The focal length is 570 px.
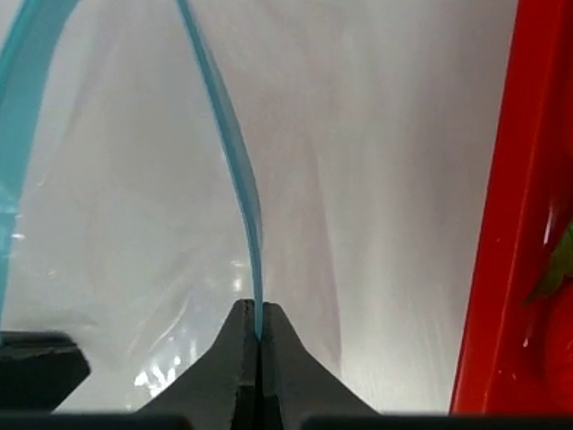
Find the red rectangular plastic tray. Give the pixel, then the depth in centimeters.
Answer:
(508, 178), 19.4 centimeters

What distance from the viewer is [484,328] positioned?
0.663ft

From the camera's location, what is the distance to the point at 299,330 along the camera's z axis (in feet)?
1.033

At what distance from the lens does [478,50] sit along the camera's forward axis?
0.872ft

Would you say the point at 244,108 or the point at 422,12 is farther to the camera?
the point at 244,108

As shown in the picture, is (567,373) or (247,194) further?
(247,194)

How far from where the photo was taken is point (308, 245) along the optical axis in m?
0.308

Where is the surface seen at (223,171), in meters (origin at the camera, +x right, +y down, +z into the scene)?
(-0.036, -0.024, 0.323)

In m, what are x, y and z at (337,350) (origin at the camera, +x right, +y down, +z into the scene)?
(0.027, 0.074, 0.307)

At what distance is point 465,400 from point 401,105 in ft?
0.466

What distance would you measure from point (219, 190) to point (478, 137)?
0.462ft

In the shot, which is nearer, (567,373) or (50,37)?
(567,373)

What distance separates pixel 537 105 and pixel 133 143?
0.772ft

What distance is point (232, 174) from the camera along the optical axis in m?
0.321

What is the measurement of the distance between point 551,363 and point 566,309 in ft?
0.072

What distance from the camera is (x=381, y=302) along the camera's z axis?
11.64 inches

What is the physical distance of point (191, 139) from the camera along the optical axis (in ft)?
1.082

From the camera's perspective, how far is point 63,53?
36.1cm
